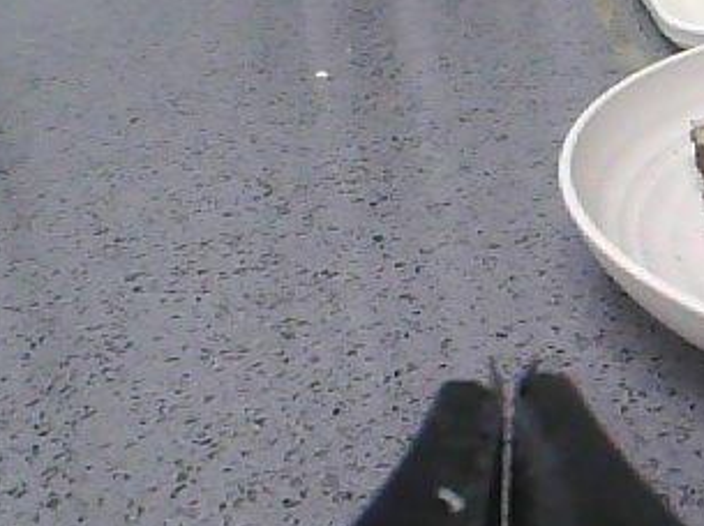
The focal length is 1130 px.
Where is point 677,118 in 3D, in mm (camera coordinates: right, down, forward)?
(97, -43, 327)

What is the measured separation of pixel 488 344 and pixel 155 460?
3.04 inches

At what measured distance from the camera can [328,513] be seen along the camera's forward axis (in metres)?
0.226

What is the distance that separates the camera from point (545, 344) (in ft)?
0.857

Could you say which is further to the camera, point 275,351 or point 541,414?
point 275,351

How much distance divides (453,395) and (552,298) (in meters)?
0.166

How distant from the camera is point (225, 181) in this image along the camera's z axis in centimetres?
37.2

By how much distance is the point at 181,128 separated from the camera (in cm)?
42.2

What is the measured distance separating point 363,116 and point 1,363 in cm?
15.9

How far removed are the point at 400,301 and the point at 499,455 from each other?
0.184 m

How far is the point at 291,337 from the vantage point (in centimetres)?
28.4

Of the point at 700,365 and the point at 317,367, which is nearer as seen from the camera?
the point at 700,365

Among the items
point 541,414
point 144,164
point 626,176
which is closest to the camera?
point 541,414

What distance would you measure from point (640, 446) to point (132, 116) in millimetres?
273

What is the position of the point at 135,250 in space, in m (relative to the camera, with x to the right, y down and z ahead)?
(-0.062, -0.004, 0.340)

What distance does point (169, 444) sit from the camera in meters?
0.254

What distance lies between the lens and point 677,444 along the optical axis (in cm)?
22.3

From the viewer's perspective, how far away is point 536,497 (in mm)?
96

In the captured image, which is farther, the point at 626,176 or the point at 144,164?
the point at 144,164

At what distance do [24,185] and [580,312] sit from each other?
211mm

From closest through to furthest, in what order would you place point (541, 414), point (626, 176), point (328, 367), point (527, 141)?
1. point (541, 414)
2. point (328, 367)
3. point (626, 176)
4. point (527, 141)

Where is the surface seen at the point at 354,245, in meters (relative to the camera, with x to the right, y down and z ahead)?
(0.001, -0.005, 0.320)

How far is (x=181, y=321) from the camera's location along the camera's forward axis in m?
0.299
